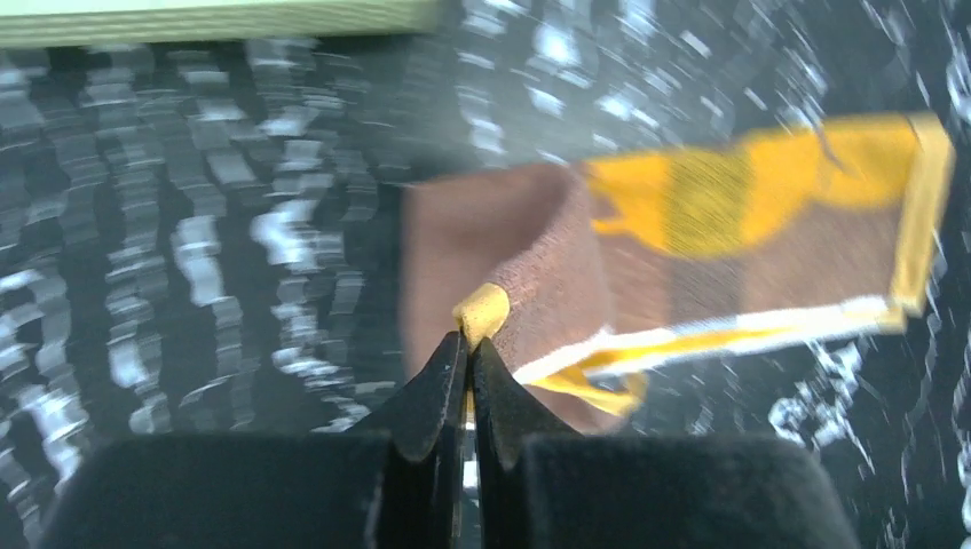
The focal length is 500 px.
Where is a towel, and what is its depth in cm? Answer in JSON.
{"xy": [636, 262], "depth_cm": 29.8}
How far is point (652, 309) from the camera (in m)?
0.30
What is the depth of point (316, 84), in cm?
27.2
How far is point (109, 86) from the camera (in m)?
0.27
